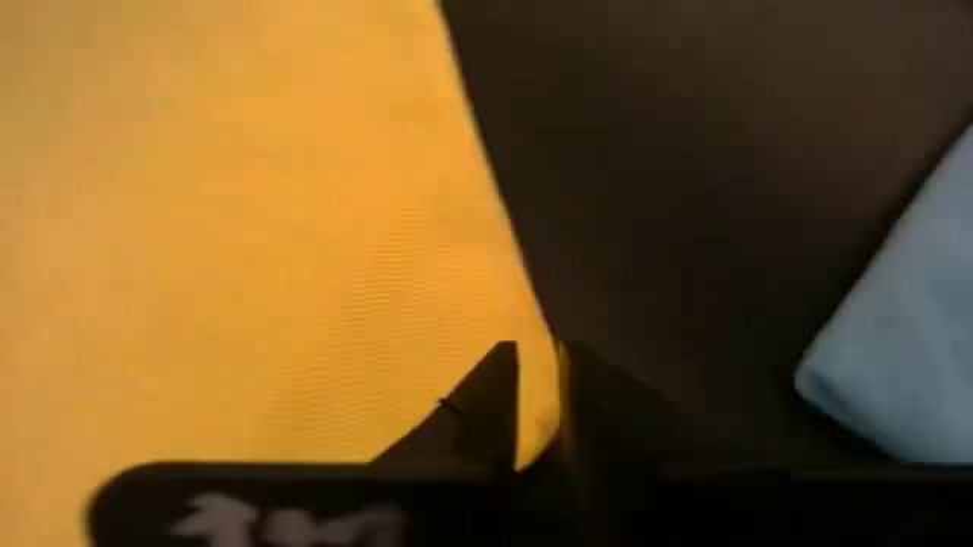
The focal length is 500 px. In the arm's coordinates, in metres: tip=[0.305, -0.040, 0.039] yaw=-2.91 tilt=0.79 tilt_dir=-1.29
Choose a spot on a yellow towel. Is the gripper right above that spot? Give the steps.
Yellow towel: pixel (265, 280)
Going straight down, the gripper lands at: (530, 402)
Gap right in the image ≈ -0.092 m
Gap up in the image ≈ 0.042 m
Image right, in the arm's axes = (cos(yaw), sin(yaw)) = (cos(-2.91), sin(-2.91)) = (-0.973, -0.230)
Image up, in the arm's axes = (-sin(yaw), cos(yaw)) = (0.230, -0.973)
Move = gap right · image right + gap up · image up = -0.092 · (-0.973, -0.230) + 0.042 · (0.230, -0.973) = (0.099, -0.020) m
Target = tip + move = (0.305, -0.040) + (0.099, -0.020) = (0.404, -0.060) m
Distance to move = √(0.099² + (-0.020)²) = 0.101 m
Lined up (within 0.02 m)? 0.101 ≥ 0.02, so no
